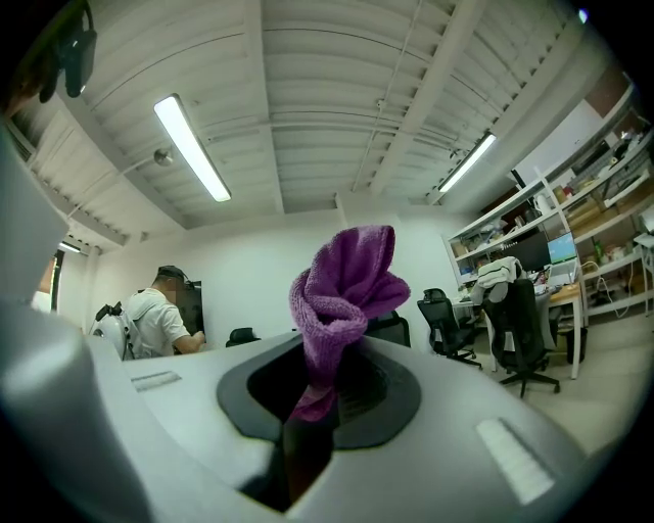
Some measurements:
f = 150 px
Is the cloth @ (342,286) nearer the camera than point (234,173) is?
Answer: Yep
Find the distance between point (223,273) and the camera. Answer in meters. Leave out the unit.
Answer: 1.821
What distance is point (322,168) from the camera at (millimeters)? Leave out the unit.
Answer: 1751
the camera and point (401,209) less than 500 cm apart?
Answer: Yep
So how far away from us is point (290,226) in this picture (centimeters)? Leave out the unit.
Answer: 214.9
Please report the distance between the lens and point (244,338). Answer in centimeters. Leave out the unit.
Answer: 155.3
